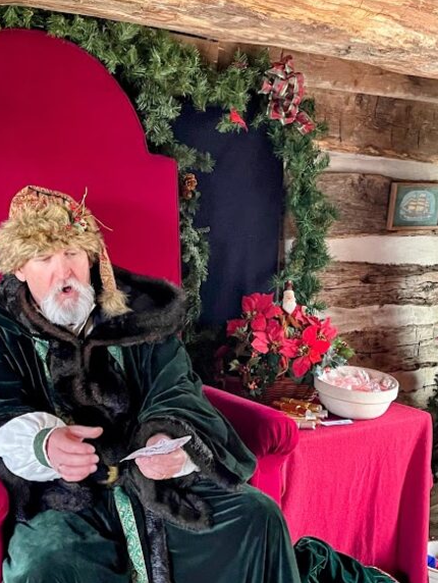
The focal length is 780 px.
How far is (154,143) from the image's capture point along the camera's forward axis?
9.99ft

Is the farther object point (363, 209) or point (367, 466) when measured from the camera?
point (363, 209)

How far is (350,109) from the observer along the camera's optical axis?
12.3ft

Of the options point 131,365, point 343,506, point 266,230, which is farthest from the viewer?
point 266,230

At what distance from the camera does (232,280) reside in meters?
3.44

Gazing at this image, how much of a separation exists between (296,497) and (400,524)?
1.87ft

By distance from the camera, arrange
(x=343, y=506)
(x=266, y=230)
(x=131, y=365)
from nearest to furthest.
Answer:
(x=131, y=365) → (x=343, y=506) → (x=266, y=230)

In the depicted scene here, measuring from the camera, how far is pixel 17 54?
2672 mm

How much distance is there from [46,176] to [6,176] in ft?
0.46

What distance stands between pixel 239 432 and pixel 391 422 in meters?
0.82

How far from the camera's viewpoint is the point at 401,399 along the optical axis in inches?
167

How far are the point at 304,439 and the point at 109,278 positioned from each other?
97cm

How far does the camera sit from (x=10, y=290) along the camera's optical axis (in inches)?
90.5

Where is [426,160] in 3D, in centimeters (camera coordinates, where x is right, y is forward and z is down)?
(107, 407, -67)

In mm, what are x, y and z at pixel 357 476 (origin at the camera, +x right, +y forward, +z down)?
(535, 2961, 716)

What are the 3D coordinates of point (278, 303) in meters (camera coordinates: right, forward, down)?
(0.27, 3.50, 0.05)

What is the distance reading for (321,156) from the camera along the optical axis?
3.63 metres

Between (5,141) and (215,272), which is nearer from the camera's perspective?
(5,141)

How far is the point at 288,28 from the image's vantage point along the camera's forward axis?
8.79 feet

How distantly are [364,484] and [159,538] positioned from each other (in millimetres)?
1191

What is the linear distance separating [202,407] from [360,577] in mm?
996

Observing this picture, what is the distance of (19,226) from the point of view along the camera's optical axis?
2237 millimetres
